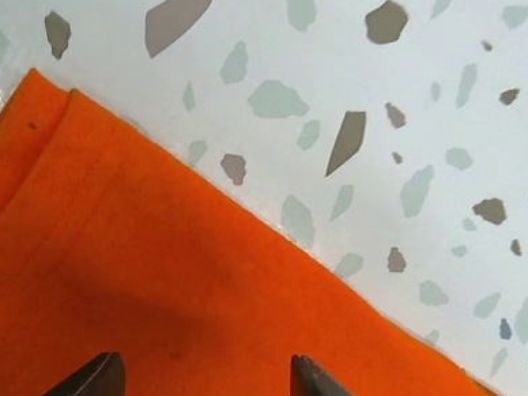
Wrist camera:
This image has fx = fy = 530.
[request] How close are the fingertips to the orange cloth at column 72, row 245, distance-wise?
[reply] 55 millimetres
